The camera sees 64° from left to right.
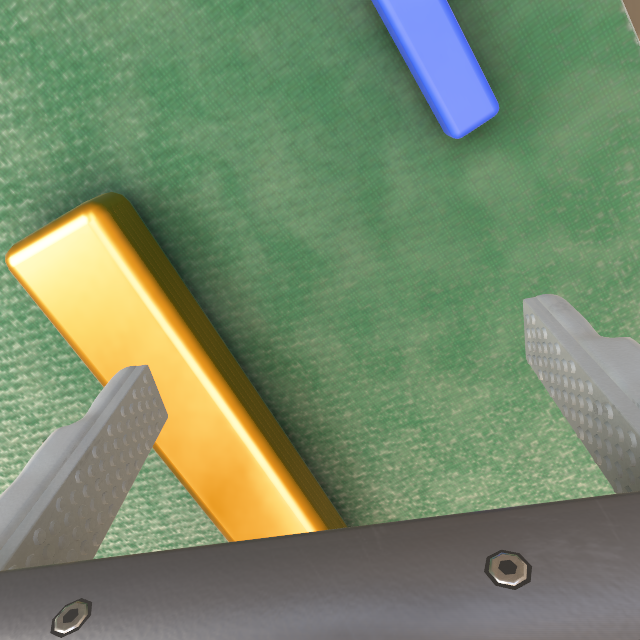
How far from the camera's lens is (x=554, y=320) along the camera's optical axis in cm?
12.6

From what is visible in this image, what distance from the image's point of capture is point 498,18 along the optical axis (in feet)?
0.95

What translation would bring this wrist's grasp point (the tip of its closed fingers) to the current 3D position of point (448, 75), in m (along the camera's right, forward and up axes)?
(0.066, 0.123, 0.145)

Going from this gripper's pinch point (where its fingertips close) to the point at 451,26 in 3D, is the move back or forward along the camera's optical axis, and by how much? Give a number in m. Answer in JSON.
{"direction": "forward", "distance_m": 0.113}

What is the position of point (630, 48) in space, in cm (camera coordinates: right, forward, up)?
(17.8, 29.2, 15.6)

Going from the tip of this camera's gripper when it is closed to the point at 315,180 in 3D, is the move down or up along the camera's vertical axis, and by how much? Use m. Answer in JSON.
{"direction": "up", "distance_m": 0.103}

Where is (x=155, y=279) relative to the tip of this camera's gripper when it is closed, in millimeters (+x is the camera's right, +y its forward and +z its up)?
(-108, 168, 38)

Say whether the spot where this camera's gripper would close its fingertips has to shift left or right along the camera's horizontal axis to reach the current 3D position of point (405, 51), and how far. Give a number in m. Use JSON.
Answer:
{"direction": "right", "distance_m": 0.042}

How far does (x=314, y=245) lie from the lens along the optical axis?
0.35 meters

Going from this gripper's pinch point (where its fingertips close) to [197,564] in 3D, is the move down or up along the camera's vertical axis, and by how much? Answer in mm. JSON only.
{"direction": "down", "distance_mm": 18}

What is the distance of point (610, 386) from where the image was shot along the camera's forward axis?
3.88 inches

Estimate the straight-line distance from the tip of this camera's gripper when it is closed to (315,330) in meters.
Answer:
0.22

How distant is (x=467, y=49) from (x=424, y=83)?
27 millimetres

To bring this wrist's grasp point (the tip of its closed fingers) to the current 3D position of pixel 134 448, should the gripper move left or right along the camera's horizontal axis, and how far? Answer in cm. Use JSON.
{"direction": "left", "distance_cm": 5.4}

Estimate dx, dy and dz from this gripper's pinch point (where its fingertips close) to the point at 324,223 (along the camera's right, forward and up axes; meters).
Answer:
(-0.001, 0.190, 0.077)

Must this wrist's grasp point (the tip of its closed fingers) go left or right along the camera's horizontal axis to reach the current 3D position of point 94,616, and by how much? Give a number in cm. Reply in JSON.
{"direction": "left", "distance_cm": 3.0}

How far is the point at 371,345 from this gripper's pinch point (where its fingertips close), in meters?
0.23

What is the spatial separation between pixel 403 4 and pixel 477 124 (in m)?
0.07

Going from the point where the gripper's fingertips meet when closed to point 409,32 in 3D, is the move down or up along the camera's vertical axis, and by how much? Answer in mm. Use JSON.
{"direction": "up", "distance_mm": 163}
